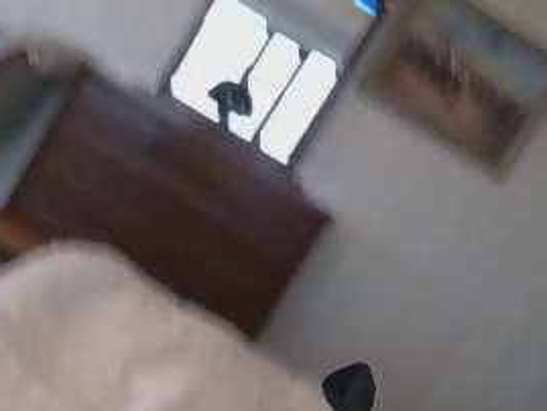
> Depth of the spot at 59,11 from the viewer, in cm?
Roughly 356.3 cm
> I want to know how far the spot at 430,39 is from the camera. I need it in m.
Roughly 3.558 m
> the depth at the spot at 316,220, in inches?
Roughly 125.1 in
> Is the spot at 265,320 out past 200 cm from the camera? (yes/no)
Yes
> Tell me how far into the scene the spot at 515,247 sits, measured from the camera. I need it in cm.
Roughly 364.1 cm
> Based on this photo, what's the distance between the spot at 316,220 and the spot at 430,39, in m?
Roughly 1.019 m
